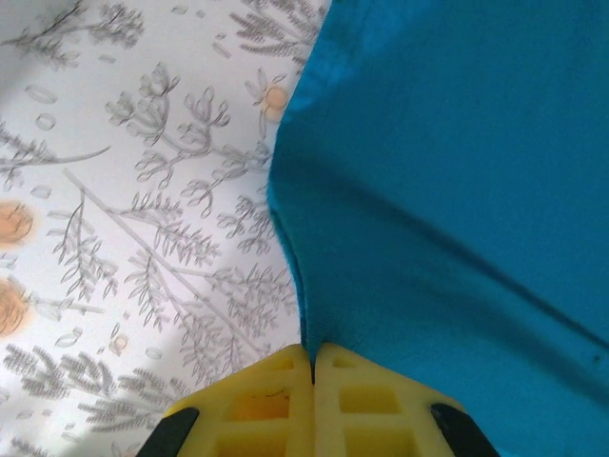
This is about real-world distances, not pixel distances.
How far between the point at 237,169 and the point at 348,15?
95 mm

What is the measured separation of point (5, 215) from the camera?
0.16 m

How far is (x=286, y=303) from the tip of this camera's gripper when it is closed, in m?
0.11

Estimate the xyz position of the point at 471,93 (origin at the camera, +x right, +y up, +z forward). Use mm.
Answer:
(93, 77, 208)

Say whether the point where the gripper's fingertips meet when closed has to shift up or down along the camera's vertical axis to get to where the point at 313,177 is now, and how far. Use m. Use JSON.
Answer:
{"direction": "up", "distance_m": 0.061}

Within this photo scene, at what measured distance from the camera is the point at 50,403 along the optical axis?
0.18 metres

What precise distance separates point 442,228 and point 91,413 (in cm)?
20.9

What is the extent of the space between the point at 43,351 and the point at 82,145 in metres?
0.10

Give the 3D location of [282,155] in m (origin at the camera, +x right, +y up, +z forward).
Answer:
(-0.013, 0.037, 0.186)

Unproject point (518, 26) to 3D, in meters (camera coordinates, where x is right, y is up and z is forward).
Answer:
(0.120, 0.116, 0.210)

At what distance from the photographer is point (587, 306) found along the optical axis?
247 mm

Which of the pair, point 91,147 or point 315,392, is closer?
point 315,392

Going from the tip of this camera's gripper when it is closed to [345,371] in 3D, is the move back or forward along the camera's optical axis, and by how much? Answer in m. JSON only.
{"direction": "back", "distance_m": 0.018}

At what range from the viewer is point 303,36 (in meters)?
0.18

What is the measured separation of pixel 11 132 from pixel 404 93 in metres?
0.18

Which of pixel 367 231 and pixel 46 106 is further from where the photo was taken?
pixel 367 231

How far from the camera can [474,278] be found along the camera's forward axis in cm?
22.3

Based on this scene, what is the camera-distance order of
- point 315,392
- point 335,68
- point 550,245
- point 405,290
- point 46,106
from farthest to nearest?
1. point 550,245
2. point 405,290
3. point 335,68
4. point 46,106
5. point 315,392

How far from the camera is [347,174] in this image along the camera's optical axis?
195 millimetres

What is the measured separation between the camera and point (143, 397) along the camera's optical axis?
18.7cm

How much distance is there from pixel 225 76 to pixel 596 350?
0.29m

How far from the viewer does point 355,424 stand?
0.06 m

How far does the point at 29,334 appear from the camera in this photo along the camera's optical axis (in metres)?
0.17

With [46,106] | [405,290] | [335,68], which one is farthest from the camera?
[405,290]

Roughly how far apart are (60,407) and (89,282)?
64 mm

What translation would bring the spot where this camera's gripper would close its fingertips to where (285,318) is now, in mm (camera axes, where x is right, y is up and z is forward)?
(-14, -14, 108)

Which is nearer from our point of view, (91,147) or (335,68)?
(91,147)
